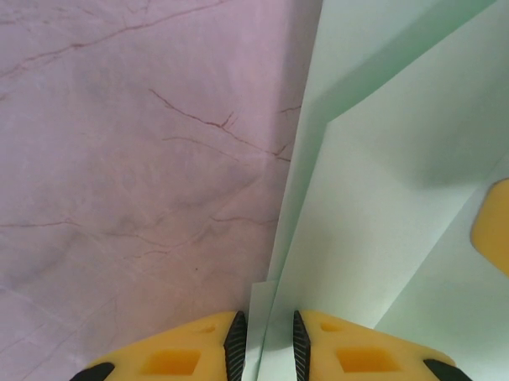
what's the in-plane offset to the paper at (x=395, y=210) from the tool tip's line right: 3.4 cm; up: 3.2 cm
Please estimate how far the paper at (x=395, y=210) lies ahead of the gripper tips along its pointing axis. 1.0 cm
